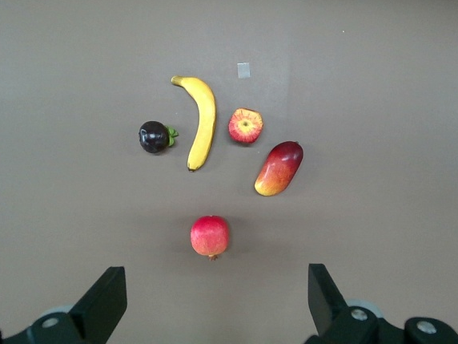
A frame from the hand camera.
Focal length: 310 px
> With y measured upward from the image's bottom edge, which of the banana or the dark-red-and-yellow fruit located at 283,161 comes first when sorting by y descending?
The banana.
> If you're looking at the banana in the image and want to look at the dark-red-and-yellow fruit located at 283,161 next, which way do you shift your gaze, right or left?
Right.
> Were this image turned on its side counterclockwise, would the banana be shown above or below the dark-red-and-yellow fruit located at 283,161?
Below.
